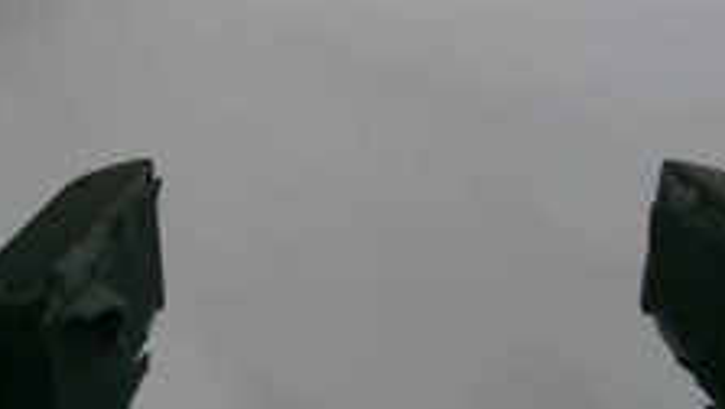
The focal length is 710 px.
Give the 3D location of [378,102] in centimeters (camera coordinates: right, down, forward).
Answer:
(0.6, -3.6, 24.8)

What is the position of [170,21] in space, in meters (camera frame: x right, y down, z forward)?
(-0.076, -0.073, 0.274)

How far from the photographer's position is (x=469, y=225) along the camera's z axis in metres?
0.22

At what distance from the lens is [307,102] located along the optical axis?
0.25m

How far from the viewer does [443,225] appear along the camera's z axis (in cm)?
21.9

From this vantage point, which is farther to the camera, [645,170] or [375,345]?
[645,170]

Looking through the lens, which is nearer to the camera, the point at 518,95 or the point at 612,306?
the point at 612,306

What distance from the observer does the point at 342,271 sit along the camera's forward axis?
8.26 inches

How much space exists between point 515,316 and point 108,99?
0.520ft

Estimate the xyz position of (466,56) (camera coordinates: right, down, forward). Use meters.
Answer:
(0.038, -0.055, 0.260)

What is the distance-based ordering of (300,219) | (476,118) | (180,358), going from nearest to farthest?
(180,358) < (300,219) < (476,118)

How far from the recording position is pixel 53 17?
0.28 m

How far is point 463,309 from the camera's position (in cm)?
20.3

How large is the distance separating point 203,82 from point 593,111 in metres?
0.14

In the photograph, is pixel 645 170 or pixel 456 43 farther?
pixel 456 43

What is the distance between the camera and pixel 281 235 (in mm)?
217

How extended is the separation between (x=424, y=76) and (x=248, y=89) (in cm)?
6.3

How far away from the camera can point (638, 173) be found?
0.753 feet

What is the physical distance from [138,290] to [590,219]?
162mm

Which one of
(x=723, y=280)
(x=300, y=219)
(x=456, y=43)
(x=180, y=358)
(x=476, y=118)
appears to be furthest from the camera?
(x=456, y=43)

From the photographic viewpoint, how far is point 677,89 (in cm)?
25.0

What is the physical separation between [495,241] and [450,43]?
0.285 ft

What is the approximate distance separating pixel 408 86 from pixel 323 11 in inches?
2.03
